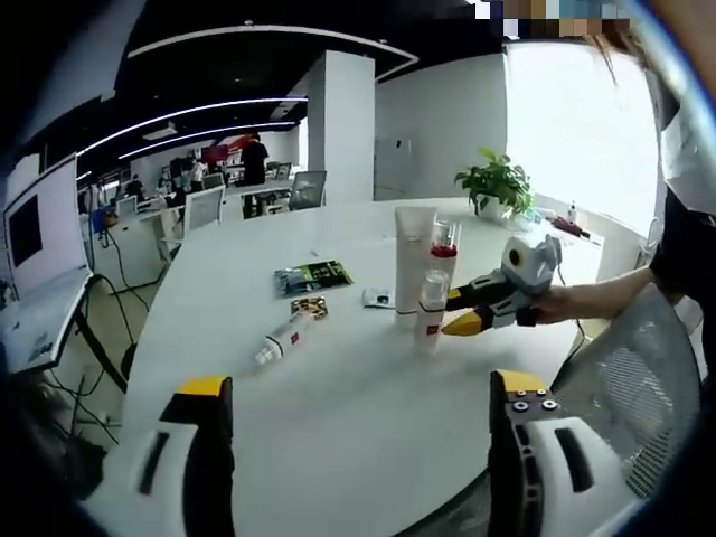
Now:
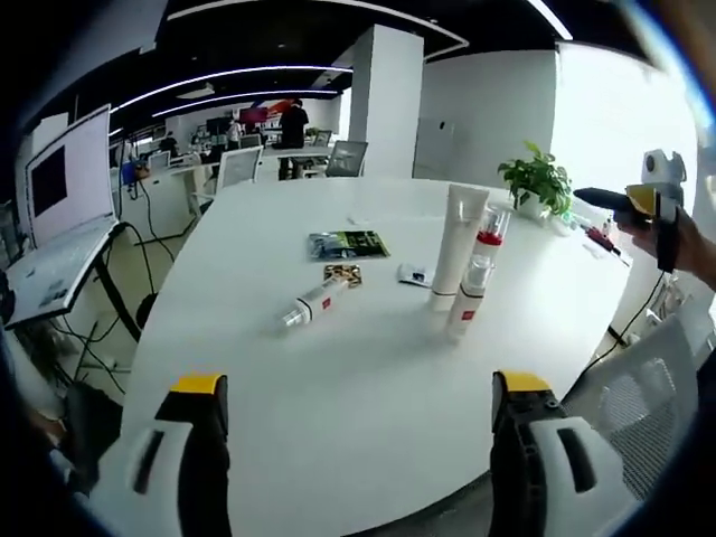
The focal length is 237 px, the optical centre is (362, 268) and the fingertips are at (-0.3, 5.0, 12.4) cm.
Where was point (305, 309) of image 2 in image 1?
[274, 346]
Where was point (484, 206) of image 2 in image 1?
[434, 221]
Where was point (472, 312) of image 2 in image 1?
[436, 326]
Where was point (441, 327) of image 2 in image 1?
[410, 344]
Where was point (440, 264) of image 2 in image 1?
[398, 285]
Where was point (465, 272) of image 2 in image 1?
[422, 289]
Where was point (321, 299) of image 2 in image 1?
[289, 334]
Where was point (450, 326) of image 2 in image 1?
[418, 342]
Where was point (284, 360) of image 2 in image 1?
[265, 396]
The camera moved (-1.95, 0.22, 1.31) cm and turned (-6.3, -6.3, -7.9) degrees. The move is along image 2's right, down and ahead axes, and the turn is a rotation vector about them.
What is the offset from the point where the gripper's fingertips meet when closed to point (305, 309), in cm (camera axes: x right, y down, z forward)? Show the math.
Match in image 1: (274, 346)
Lens distortion: small
With the camera's turn undone = (274, 346) rotated by (6.3, 6.3, 7.9) degrees = (297, 306)
Disparity in x = 297 - 305 = -8 px, too small to triangulate
Estimated depth ≈ 29.6 cm
Right of the camera ≈ -7.4 cm
Down from the camera ≈ 5.3 cm
From the fingertips = (right, down, depth) - fingertips = (-7.4, 5.3, 29.6) - (-0.3, 5.0, 12.4) = (-7.1, 0.3, 17.2) cm
Between the fingers? no
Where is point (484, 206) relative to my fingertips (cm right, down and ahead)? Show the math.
Match in image 1: (434, 221)
Lens distortion: too large to triangulate
Estimated depth ≈ 26.3 cm
Right of the camera ≈ 15.5 cm
Down from the camera ≈ -7.9 cm
From the fingertips = (right, down, depth) - fingertips = (15.5, -7.9, 26.3) - (-0.3, 5.0, 12.4) = (15.8, -12.9, 13.9) cm
Between the fingers? no
